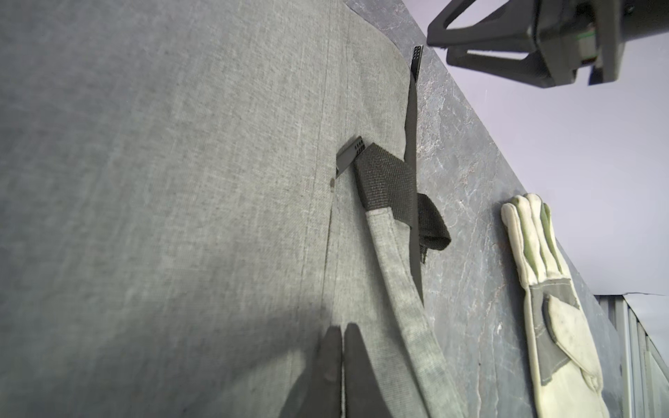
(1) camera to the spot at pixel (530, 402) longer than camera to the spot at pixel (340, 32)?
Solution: Yes.
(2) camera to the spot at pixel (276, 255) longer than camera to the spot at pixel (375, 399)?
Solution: Yes.
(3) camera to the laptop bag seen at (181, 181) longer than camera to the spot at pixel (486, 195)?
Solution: No.
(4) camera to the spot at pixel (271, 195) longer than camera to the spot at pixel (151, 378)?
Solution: Yes.
